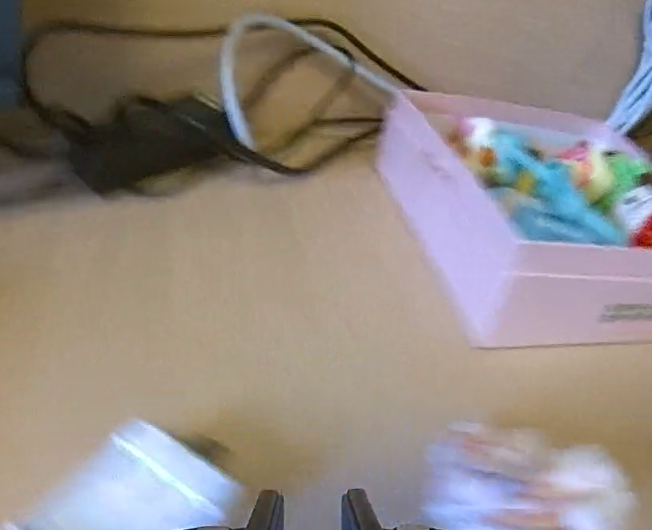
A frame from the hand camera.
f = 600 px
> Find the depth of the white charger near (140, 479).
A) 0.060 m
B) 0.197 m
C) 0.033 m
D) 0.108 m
B) 0.197 m
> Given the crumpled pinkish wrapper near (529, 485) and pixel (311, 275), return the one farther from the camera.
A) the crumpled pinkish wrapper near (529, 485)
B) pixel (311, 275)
B) pixel (311, 275)
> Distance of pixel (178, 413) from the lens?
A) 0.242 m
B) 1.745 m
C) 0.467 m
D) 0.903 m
A) 0.242 m
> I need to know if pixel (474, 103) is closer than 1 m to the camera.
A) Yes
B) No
A) Yes
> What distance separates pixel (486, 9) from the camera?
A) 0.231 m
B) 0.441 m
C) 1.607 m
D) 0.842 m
B) 0.441 m
